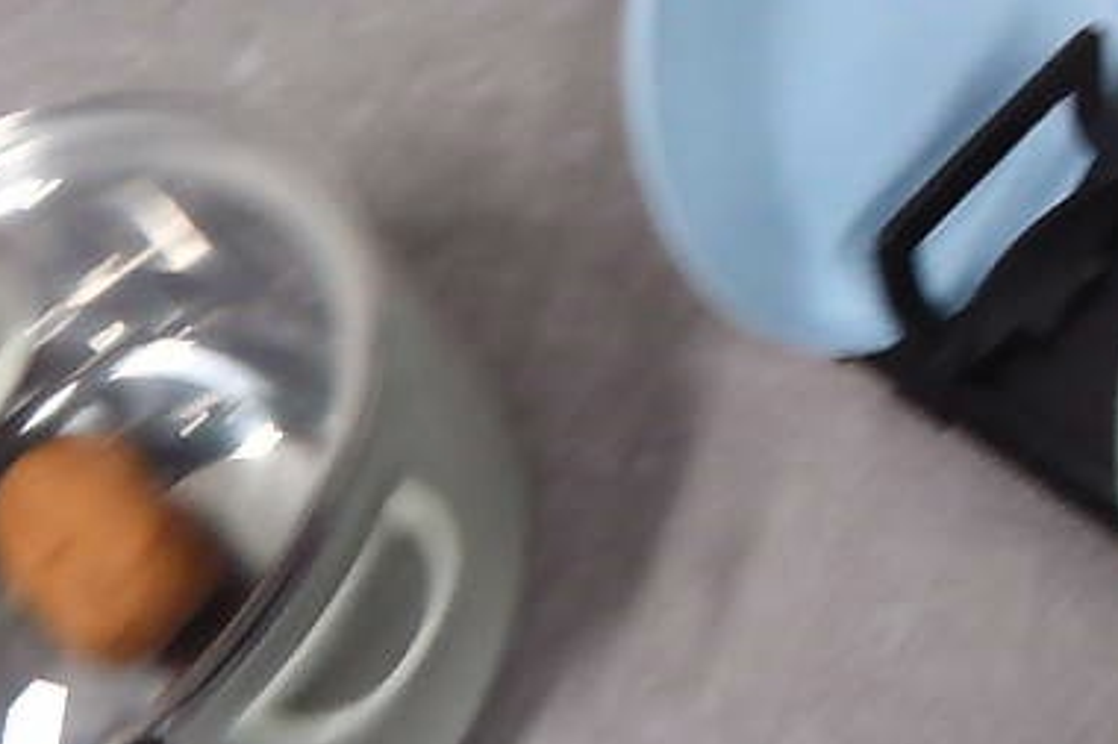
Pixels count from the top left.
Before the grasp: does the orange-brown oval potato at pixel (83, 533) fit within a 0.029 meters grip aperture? No.
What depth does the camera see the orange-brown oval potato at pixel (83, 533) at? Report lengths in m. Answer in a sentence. The z-distance from the camera to the orange-brown oval potato at pixel (83, 533) is 0.405 meters.
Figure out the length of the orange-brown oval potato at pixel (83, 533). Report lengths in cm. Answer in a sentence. The overall length of the orange-brown oval potato at pixel (83, 533) works out to 7.6 centimeters.
